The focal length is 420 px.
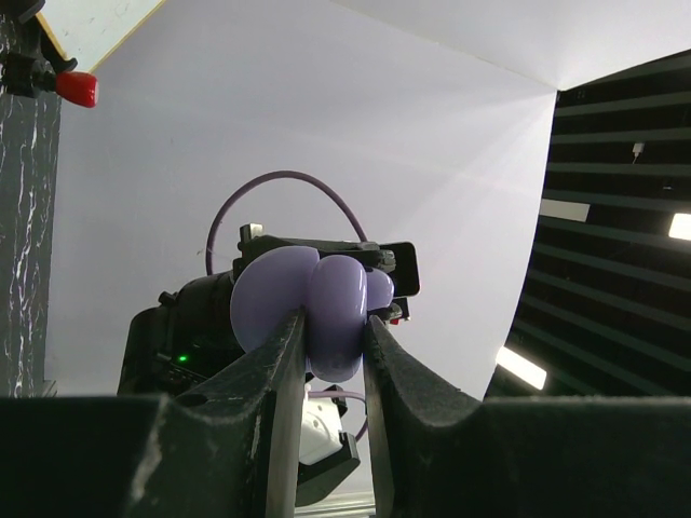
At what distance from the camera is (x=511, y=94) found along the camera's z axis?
887 mm

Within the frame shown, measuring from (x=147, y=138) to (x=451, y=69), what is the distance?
583 millimetres

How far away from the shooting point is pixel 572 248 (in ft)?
7.022

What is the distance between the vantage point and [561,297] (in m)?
2.177

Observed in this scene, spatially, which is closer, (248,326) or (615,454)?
(615,454)

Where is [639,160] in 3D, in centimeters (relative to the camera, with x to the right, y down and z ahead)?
(134.7, -45.3, 186.8)

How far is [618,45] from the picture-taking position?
0.769 m

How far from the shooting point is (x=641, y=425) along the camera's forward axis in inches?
1.29

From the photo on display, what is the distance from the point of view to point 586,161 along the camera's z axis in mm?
2119

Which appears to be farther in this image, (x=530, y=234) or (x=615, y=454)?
(x=530, y=234)

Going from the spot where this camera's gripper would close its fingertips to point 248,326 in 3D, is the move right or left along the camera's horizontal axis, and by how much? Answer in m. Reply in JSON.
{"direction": "left", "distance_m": 0.030}

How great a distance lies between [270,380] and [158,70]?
723 millimetres

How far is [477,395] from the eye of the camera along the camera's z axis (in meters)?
1.027

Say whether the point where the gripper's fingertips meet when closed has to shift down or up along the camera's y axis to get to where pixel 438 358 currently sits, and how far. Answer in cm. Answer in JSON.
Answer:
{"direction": "down", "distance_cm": 20.2}

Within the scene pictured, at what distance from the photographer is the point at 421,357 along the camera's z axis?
37.29 inches

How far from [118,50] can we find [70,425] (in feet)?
2.514

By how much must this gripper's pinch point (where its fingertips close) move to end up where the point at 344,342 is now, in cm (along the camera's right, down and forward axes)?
(0.4, 0.6, -1.7)

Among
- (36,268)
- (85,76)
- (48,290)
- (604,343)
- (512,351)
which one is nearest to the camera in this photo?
(85,76)

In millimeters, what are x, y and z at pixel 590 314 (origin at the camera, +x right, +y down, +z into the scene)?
(1217, 255, 2026)

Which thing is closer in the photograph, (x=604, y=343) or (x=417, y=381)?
(x=417, y=381)

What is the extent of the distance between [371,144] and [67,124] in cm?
50.2

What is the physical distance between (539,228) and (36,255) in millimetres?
2357

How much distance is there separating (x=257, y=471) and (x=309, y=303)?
0.296 feet

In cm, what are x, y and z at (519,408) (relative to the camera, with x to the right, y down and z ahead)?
(1.4, 1.2, 3.3)

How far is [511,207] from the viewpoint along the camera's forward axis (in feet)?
3.077

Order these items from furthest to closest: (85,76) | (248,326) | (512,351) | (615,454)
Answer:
(512,351)
(85,76)
(248,326)
(615,454)

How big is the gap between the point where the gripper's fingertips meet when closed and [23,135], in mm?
508
